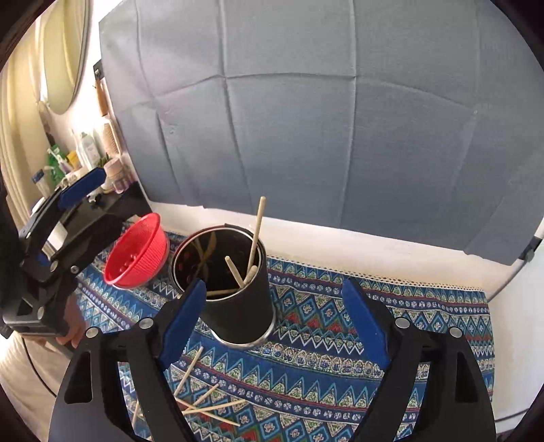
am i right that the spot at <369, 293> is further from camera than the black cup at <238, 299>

Yes.

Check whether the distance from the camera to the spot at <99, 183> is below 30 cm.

Yes.

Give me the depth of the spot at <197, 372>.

25.3 cm or so.

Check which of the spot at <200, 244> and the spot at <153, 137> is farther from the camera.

It's the spot at <153, 137>.

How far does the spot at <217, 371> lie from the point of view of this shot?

Its depth is about 25.6 cm.

